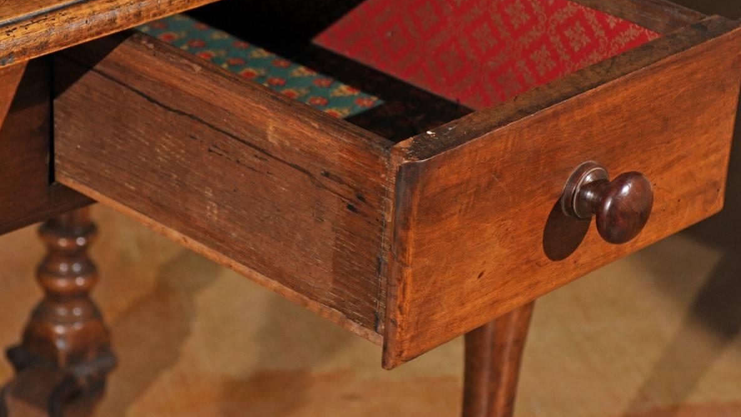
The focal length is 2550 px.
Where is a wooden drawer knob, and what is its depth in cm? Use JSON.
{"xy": [609, 201], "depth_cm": 143.8}
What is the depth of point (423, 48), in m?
1.710
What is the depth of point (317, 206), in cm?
143.0
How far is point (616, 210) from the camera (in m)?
1.437
